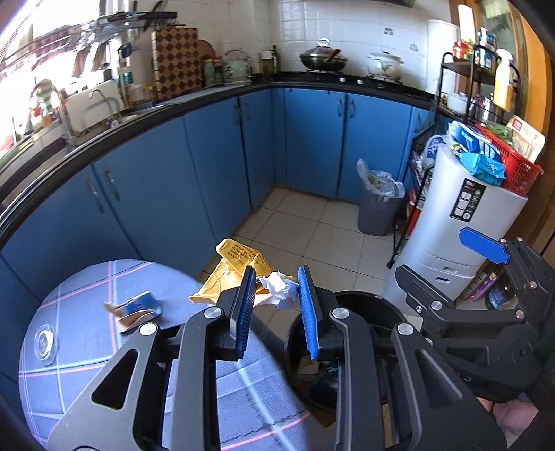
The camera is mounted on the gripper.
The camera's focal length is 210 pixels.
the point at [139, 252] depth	24.6 inches
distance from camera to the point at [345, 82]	40.5 inches
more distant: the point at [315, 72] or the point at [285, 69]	the point at [285, 69]
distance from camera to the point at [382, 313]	13.3 inches
